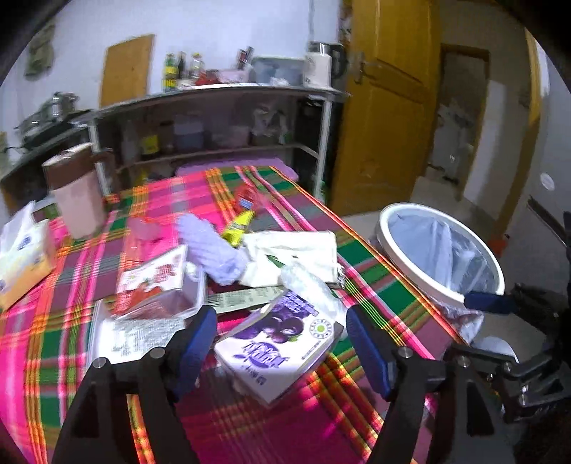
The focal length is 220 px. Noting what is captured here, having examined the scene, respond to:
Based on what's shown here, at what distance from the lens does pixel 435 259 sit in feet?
1.213

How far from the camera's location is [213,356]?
0.145m

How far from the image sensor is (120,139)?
793 millimetres

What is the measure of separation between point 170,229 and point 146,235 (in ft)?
0.119

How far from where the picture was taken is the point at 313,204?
33.3cm

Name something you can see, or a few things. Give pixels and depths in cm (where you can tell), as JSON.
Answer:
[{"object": "lavender foam net", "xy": [211, 246]}, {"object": "cream paper bag", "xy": [296, 253], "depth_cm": 19.4}, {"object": "crinkled clear wrapper", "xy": [314, 289]}, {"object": "red-labelled clear tray", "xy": [157, 286]}, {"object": "purple carton", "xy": [282, 346], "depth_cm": 12.3}]

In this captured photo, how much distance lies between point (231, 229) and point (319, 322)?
132mm

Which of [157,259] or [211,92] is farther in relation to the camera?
[211,92]

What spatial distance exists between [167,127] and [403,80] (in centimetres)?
132.2

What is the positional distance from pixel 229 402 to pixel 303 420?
0.051 meters

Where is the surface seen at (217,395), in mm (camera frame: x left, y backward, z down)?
(45, -122, 100)

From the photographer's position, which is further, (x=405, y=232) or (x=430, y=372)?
(x=405, y=232)

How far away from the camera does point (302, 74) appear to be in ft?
2.674

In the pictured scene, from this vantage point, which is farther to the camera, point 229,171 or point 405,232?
point 229,171

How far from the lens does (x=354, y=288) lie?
20.8 cm

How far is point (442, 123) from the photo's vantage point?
2.089m

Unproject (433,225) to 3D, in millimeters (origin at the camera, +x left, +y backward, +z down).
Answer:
(-296, -359, -49)

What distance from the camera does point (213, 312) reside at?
109 millimetres
